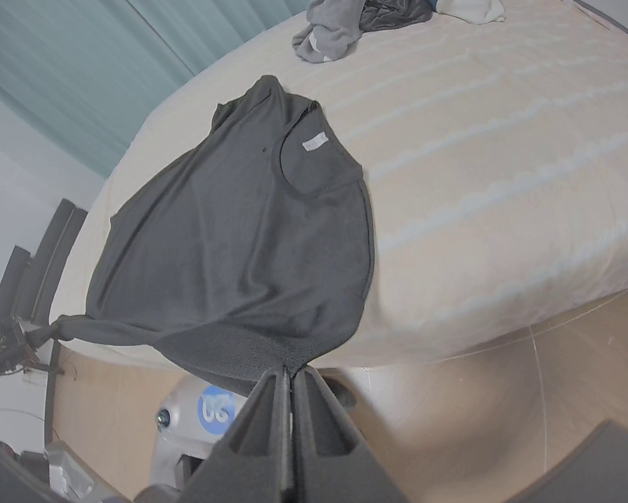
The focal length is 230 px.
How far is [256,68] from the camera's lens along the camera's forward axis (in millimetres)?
542

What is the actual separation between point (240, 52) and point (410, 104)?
1.046m

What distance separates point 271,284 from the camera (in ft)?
0.662

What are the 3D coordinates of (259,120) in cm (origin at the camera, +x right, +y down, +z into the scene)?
(-9.1, -22.7, 35.8)

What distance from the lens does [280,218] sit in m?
0.241

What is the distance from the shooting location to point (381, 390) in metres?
0.477

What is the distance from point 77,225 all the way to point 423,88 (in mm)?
2642

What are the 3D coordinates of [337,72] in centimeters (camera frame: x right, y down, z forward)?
(5.1, -31.9, 34.9)

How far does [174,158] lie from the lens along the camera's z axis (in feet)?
1.553

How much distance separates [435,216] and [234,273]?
195mm

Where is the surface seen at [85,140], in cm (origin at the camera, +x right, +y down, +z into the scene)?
(-216.3, -108.0, 140.6)

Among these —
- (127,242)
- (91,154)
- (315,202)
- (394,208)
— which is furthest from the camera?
(91,154)

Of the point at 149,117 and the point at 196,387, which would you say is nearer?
the point at 196,387

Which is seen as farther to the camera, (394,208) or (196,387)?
(196,387)

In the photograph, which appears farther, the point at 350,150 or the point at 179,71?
the point at 179,71

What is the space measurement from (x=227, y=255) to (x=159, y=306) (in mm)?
125

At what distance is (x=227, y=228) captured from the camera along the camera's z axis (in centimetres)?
26.6

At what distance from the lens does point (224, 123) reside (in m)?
0.406

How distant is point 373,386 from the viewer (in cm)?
48.8

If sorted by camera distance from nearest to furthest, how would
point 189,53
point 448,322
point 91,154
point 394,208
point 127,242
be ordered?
point 448,322, point 394,208, point 127,242, point 189,53, point 91,154

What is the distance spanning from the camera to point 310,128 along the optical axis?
0.958 ft

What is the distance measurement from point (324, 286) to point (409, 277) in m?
0.067

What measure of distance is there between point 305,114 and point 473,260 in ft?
0.958
